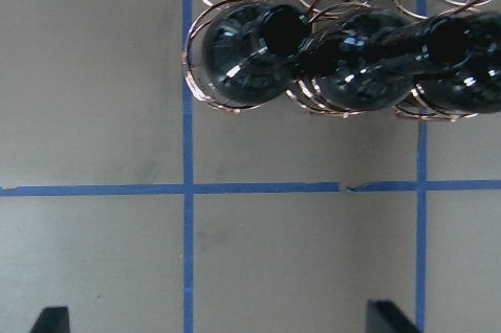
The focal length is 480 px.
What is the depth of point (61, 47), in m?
0.489
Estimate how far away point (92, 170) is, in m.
0.493
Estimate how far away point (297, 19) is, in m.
0.236
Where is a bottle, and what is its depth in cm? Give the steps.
Pixel: (254, 72)
Endpoints: (248, 105), (260, 2)
Span in pixels = √((260 - 248)² + (105 - 2)²) = 104 px
Actual span ≈ 7.0 cm
Distance from the camera = focal length · actual span / span in pixels = 480 · 7.0 / 104 = 32.3 cm
